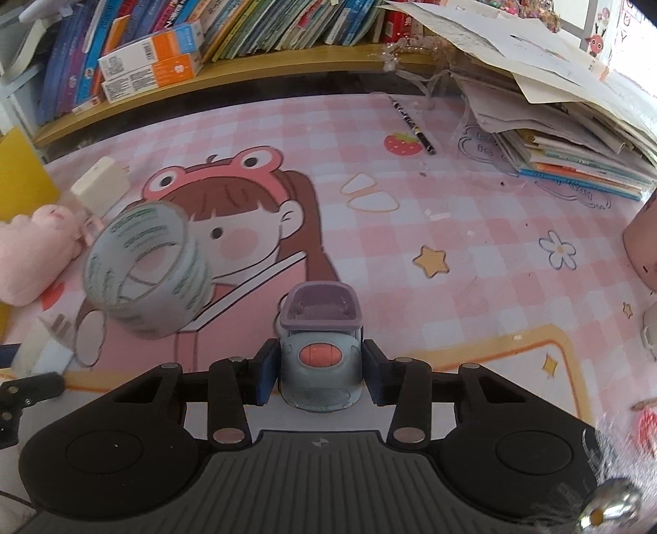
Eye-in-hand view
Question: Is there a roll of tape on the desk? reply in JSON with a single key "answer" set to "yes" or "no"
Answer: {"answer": "yes"}

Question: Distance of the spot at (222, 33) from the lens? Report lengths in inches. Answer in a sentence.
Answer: The camera's distance to the spot at (222, 33) comes out to 12.4 in.

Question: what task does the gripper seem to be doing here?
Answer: It seems to be picking up or putting down a small blue-grey and purple object on the desk.

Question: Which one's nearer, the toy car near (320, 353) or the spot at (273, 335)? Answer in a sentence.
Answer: Looking at the toy car near (320, 353) and the spot at (273, 335), the camera sits closer to the toy car near (320, 353).

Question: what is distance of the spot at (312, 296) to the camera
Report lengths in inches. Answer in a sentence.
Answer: The spot at (312, 296) sits 5.2 in from the camera.

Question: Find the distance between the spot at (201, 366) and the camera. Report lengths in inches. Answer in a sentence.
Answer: The camera depth at the spot at (201, 366) is 6.6 in.

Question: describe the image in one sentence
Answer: A black gripper reaches over a desk with a pink gingham cartoon mat, holding or closing on a small blue-grey and purple object, with a roll of tape, a pen, a stack of papers and a shelf of books around it.

